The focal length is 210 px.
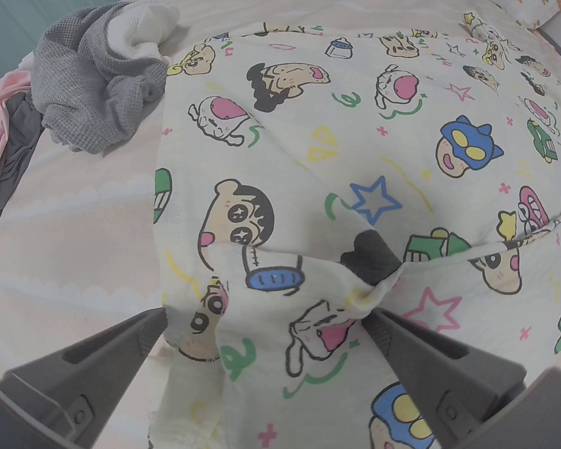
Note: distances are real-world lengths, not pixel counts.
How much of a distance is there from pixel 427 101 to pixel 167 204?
0.621 feet

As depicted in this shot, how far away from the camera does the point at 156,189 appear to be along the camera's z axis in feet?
0.371

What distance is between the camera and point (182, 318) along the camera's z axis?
91 millimetres

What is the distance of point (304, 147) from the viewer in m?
0.115

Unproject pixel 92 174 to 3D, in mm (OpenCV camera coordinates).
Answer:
(-158, -40, 132)

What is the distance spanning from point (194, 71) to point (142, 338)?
19.3 centimetres

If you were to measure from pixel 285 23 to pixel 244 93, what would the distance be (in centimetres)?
14.2

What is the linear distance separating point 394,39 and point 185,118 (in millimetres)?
215

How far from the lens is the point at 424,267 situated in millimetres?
88

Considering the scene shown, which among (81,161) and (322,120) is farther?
(81,161)

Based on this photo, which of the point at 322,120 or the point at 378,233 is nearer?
the point at 378,233

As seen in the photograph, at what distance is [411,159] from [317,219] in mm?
74

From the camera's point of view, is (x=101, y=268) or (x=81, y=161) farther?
(x=81, y=161)

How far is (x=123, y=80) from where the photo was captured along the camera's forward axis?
0.131 m

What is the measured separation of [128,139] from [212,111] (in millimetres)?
82

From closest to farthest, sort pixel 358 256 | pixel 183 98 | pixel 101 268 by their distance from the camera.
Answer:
1. pixel 358 256
2. pixel 101 268
3. pixel 183 98

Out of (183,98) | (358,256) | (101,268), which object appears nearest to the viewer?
(358,256)

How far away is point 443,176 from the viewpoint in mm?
107

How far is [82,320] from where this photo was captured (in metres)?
0.097

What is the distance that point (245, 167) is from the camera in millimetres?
110

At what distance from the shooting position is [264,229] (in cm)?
9.9

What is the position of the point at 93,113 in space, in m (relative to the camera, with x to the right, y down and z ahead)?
(-0.137, -0.081, 0.106)

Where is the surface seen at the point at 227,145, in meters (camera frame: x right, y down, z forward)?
(-0.032, -0.047, 0.116)
